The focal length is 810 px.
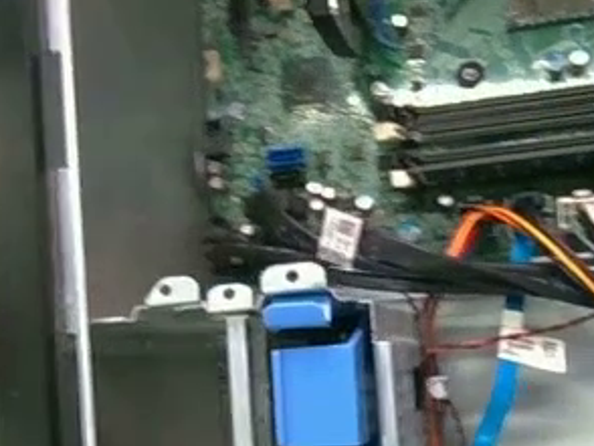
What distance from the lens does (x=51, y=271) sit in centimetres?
21.5

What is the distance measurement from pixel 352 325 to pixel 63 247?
0.080 metres

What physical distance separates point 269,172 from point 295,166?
0.013 metres

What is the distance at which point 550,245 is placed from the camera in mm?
279

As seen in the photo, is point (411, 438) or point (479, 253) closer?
point (411, 438)

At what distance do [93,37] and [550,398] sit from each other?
0.229 meters

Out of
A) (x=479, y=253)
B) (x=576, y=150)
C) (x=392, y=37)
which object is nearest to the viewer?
(x=576, y=150)

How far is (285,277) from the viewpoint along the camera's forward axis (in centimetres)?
20.8

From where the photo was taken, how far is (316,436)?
0.202 m

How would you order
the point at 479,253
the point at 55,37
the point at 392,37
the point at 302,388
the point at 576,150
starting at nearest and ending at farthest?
the point at 302,388 → the point at 55,37 → the point at 576,150 → the point at 479,253 → the point at 392,37

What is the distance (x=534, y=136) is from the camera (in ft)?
1.083

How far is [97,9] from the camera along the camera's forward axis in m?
0.275

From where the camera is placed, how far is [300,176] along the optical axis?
1.166 ft

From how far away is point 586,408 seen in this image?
1.082ft

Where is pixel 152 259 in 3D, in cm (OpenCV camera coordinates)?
(-5.0, 1.3, 28.3)

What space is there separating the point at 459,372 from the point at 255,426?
15.7 cm

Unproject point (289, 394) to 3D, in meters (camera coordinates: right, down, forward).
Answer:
(-0.002, 0.045, 0.205)

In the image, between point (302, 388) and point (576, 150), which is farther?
point (576, 150)

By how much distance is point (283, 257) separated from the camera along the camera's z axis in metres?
0.298

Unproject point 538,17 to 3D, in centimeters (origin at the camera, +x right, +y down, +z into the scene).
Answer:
(10.0, -8.5, 34.0)

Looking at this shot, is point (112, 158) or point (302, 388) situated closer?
point (302, 388)

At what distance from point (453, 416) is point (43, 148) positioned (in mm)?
179

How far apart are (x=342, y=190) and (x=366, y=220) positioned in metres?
0.017
